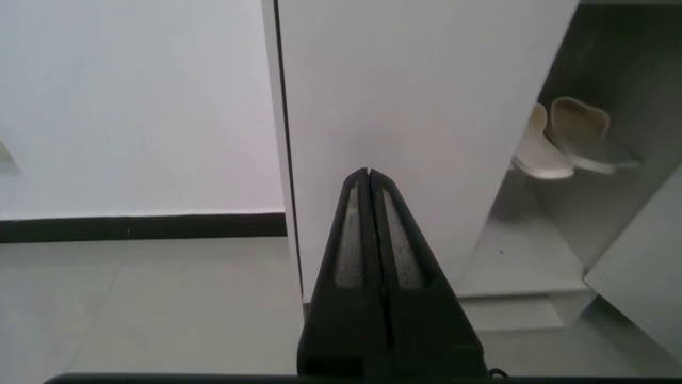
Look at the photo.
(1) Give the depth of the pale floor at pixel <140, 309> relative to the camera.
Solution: 0.611 m
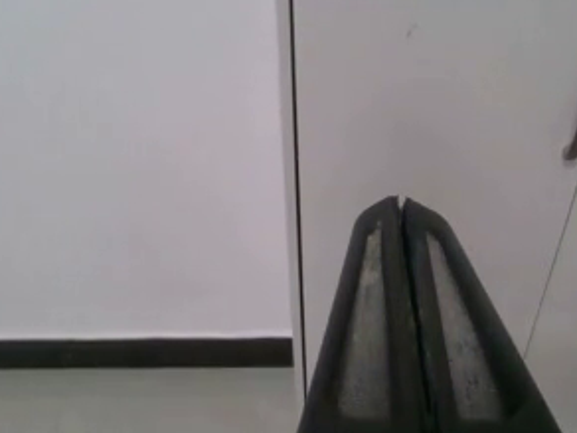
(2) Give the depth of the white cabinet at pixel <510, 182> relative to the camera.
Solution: 0.488 m
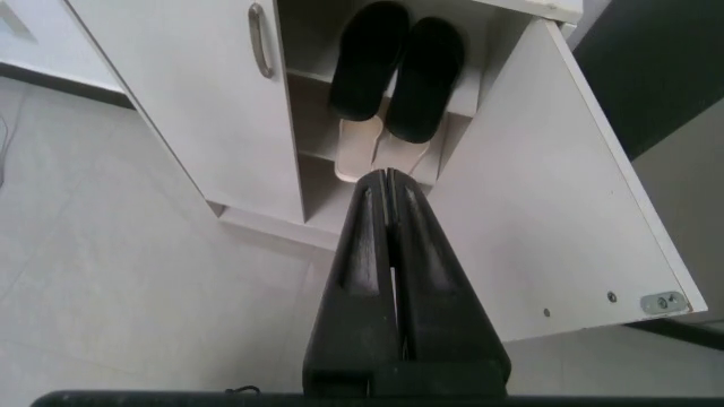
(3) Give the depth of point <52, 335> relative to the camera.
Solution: 0.866 m
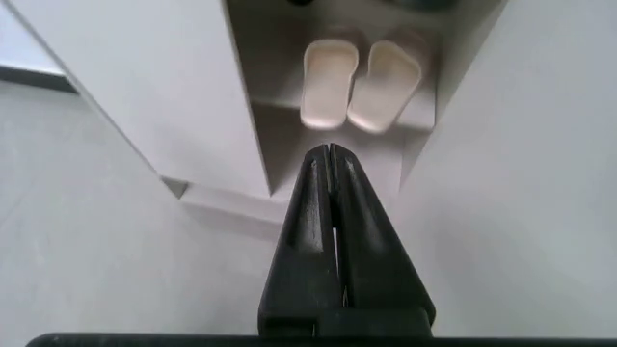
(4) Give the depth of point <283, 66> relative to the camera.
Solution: 0.528 m
